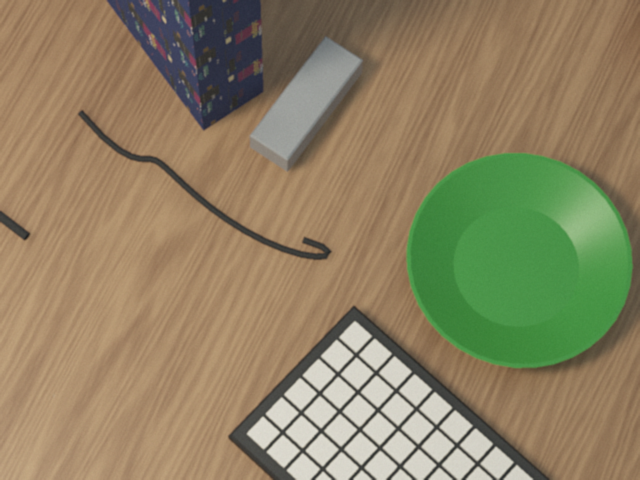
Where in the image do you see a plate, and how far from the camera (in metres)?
(519,260), 1.367 metres

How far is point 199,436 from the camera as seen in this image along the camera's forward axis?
132.6cm

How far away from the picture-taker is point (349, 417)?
1315 mm

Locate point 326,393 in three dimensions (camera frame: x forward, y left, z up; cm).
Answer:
(132.0, -0.5, -10.8)

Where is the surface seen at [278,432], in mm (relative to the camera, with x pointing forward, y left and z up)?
(1311, 29, -134)

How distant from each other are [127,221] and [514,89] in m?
0.31

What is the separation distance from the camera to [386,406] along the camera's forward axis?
131.8 centimetres

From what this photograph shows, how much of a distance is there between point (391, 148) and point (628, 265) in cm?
19.5

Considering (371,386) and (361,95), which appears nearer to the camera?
(371,386)

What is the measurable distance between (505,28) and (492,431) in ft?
1.04

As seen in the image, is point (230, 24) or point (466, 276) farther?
point (466, 276)

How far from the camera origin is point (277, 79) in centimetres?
141.4

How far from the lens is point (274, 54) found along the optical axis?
1.42 metres

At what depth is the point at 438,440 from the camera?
51.60 inches

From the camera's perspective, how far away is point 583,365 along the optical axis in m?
1.35

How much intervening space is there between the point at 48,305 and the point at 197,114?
17.7 cm

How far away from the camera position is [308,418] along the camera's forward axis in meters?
1.32

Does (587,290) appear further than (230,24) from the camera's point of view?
Yes
